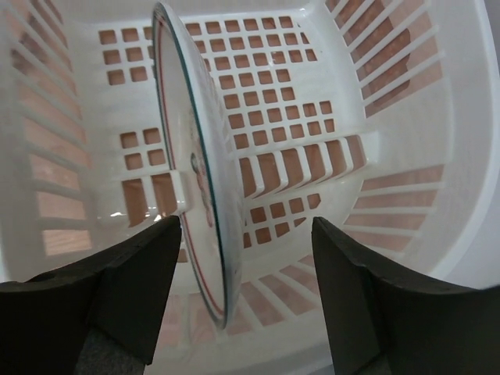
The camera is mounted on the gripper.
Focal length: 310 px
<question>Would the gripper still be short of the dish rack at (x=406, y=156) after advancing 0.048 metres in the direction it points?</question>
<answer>yes</answer>
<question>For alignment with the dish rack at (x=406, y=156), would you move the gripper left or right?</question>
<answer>right</answer>
